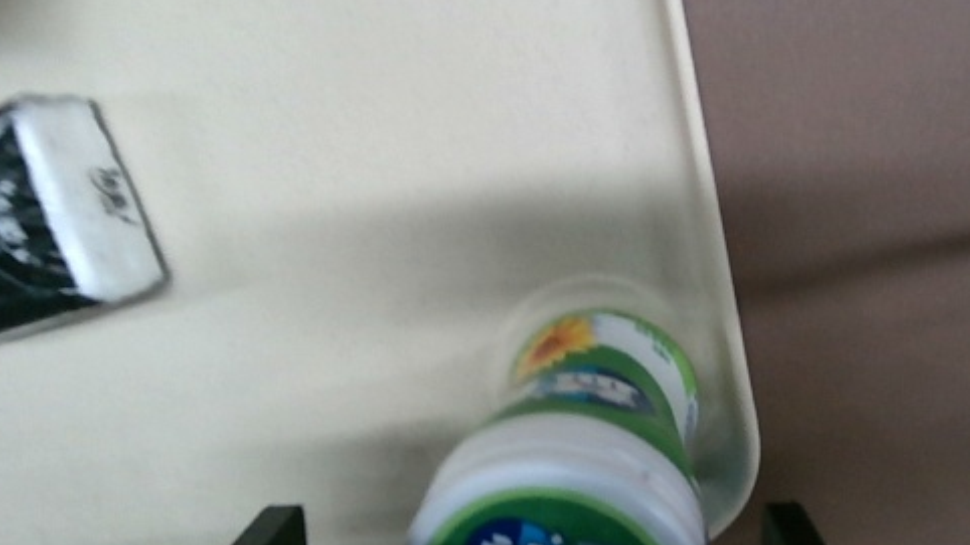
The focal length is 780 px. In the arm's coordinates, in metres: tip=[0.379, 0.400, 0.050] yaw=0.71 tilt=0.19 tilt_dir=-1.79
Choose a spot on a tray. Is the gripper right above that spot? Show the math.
Tray: pixel (343, 268)
Going straight down, the gripper lands at: (541, 512)
Offset right in the picture ≈ -0.066 m
Offset up in the picture ≈ 0.035 m
Picture right, in the arm's axes = (cos(yaw), sin(yaw)) = (cos(0.71), sin(0.71)) = (0.758, 0.652)
Picture up, in the arm's axes = (-sin(yaw), cos(yaw)) = (-0.652, 0.758)
Move = offset right × picture right + offset up × picture up = -0.066 × (0.758, 0.652) + 0.035 × (-0.652, 0.758) = (-0.073, -0.017) m
New position = tip + move = (0.379, 0.400) + (-0.073, -0.017) = (0.306, 0.383) m
Length of the move = √((-0.073)² + (-0.017)²) = 0.075 m
Lined up (within 0.02 m)? 0.075 ≥ 0.02, so no
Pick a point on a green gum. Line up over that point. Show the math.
Green gum: pixel (578, 535)
Going straight down, the gripper lands at: (541, 512)
Offset right in the picture ≈ 0.013 m
Offset up in the picture ≈ 0.015 m (measured in the arm's xy plane; from this camera angle, the point appears below the landing spot)
Picture right, in the arm's axes = (cos(yaw), sin(yaw)) = (cos(0.71), sin(0.71)) = (0.758, 0.652)
Picture up, in the arm's axes = (-sin(yaw), cos(yaw)) = (-0.652, 0.758)
Move = offset right × picture right + offset up × picture up = 0.013 × (0.758, 0.652) + 0.015 × (-0.652, 0.758) = (0.000, 0.020) m
New position = tip + move = (0.379, 0.400) + (0.000, 0.020) = (0.379, 0.420) m
Length of the move = √(0.000² + 0.020²) = 0.02000 m
Lined up before moving (within 0.02 m)? 0.02000 ≥ 0.02, so no
